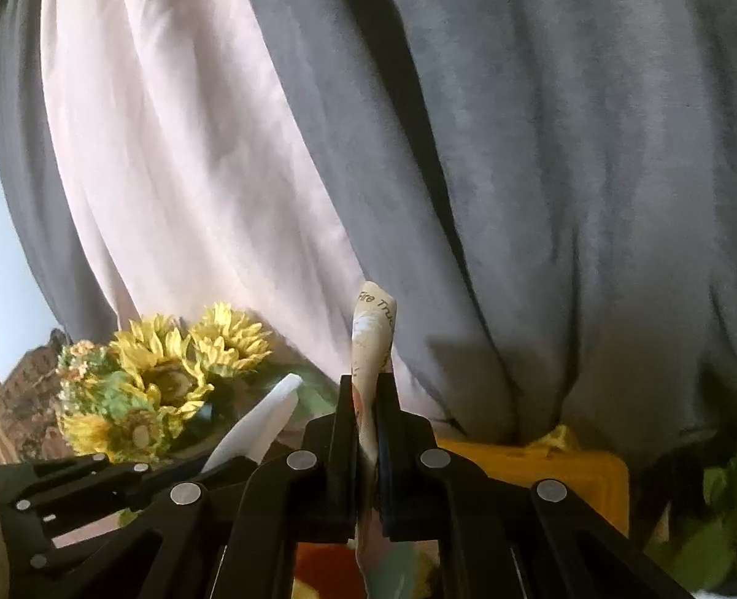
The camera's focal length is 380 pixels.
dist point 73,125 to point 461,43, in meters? 0.533
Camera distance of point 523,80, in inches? 7.9
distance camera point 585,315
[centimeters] 28.4
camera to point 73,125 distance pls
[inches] 15.0
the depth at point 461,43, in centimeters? 18.6
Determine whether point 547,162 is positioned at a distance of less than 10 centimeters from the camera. nope
